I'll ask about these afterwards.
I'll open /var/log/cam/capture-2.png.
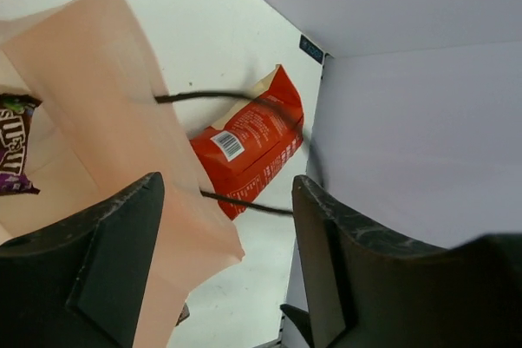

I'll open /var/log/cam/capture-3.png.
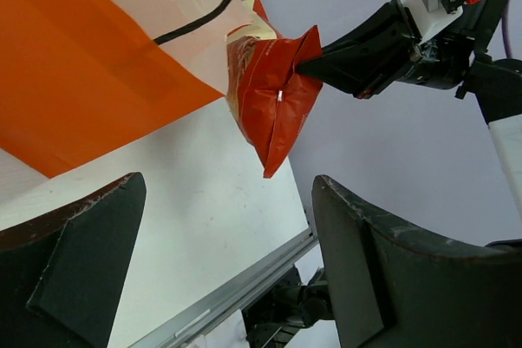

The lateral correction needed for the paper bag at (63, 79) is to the left.
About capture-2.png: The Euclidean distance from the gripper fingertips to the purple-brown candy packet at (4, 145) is 316 millimetres.
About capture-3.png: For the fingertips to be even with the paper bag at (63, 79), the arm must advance 108 millimetres.
